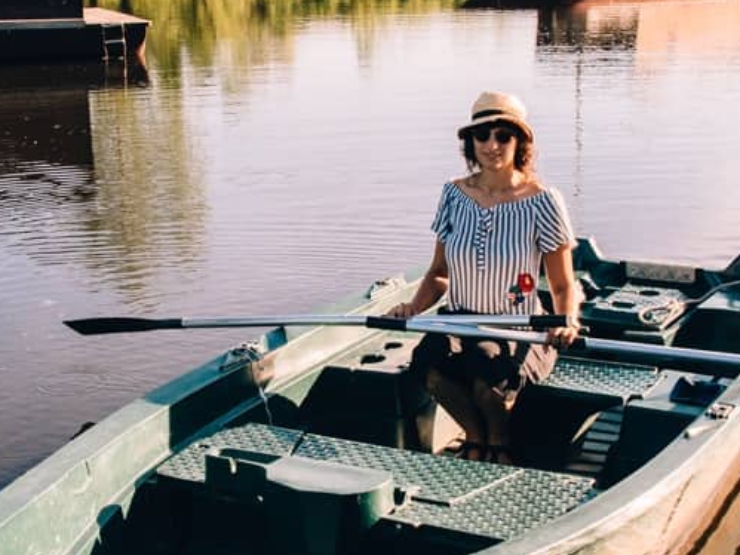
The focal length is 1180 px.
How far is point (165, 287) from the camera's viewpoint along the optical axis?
32.9 feet

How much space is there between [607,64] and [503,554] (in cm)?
2116

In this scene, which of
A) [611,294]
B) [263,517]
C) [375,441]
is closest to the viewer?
[263,517]

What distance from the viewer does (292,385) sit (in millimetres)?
6272

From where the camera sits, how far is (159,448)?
17.5 ft

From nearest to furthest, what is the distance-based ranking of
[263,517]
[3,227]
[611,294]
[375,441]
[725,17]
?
[263,517]
[375,441]
[611,294]
[3,227]
[725,17]

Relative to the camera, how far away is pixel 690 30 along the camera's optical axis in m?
30.5

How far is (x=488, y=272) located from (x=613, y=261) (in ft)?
8.39

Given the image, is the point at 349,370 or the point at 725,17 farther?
the point at 725,17

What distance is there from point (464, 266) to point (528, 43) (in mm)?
23714

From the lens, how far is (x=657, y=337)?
6.97 meters

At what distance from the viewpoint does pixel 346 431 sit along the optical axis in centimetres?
642

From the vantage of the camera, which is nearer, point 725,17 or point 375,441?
point 375,441

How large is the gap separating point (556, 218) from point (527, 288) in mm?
400

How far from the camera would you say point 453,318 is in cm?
573

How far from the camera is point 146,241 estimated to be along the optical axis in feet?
38.0

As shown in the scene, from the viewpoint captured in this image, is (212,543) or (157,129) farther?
(157,129)

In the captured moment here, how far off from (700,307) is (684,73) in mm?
15764

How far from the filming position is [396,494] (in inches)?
194

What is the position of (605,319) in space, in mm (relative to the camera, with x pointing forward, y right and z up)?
(7141, 1407, -250)

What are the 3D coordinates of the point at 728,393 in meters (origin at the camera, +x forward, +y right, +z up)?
(5.79, 1.73, -0.56)

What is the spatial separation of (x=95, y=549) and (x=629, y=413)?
8.63 feet

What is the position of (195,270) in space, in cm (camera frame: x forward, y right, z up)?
(1050, -157, 6)
